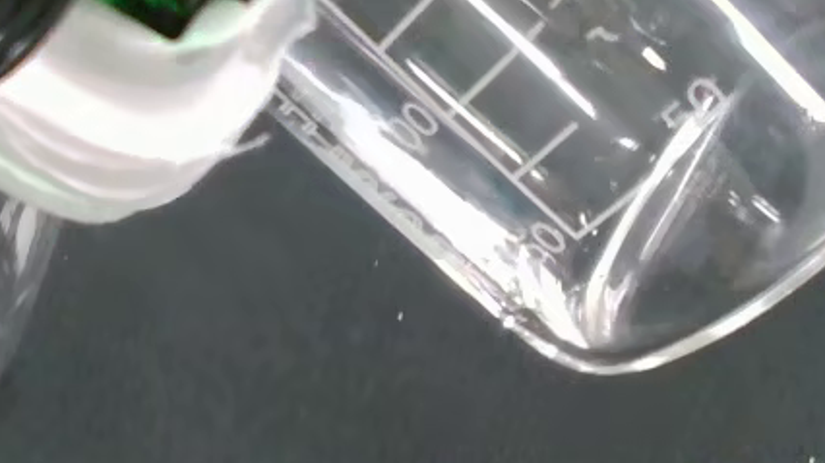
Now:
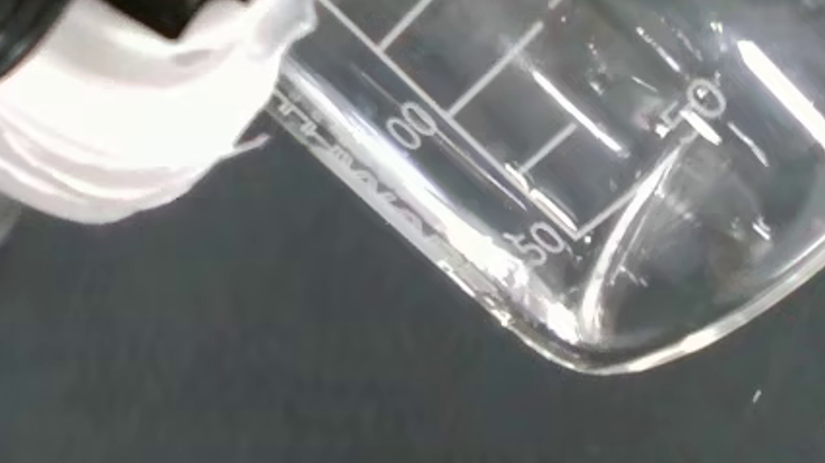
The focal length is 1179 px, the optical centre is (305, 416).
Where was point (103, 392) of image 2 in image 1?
out of view
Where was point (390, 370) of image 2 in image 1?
[413, 461]
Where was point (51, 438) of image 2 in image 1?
out of view
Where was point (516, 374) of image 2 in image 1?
[548, 453]
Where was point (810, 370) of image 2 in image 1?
out of view
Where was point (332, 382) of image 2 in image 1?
out of view
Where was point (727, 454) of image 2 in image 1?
out of view
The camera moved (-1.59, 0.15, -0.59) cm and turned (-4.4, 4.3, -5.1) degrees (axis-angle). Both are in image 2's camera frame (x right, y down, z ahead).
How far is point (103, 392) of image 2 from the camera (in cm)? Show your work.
Match in image 1: out of view, so can't triangulate
Depth by eye ≈ 24.7 cm
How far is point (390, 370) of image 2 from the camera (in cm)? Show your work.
Match in image 1: (413, 461)
Lens distortion: small
Without the rotation = (413, 461) rotated by (4.4, -4.3, 5.1) degrees = (324, 376)
Shift in x = 324 − 390 = -66 px
Pixels from centre = 324 − 305 = 19 px
Depth = (focal length × move right − pixels from centre × move ahead) / shift = (1179 × (-1.59) − 19 × (-0.59)) / (-66) = (-1874.61 − (-11.21)) / (-66) = -1863.4 / (-66) = 28.2 cm
